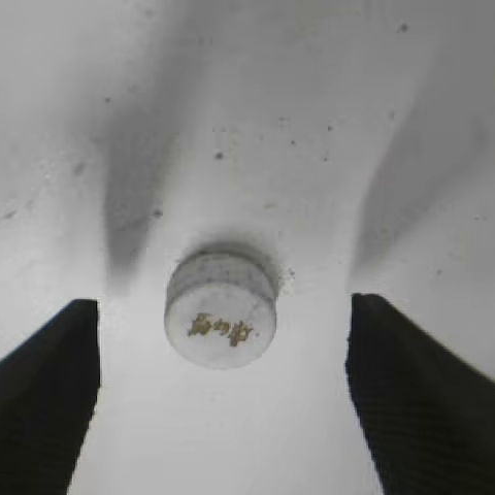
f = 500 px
[INFO] the cap near (220,310) alignment move from the tool axis: left by 0.1 cm, up by 0.6 cm
